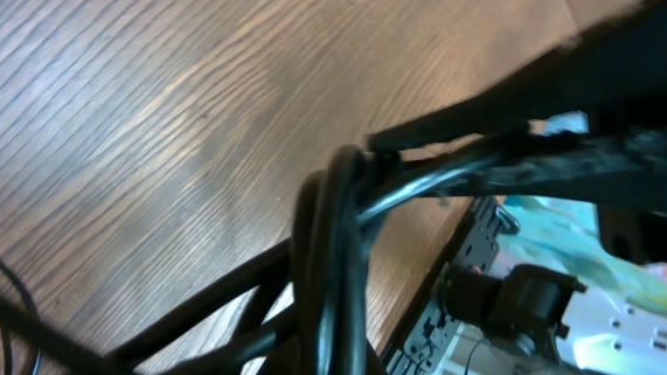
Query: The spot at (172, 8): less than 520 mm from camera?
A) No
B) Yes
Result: B
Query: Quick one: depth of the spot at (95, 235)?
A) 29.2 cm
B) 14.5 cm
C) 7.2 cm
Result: A
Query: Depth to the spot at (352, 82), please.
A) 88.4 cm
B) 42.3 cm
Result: B
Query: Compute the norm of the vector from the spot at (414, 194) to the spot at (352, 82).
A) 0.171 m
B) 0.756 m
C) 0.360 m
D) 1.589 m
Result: C
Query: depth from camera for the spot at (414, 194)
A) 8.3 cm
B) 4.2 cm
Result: A
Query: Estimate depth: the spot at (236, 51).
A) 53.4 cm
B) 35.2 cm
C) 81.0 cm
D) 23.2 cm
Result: B
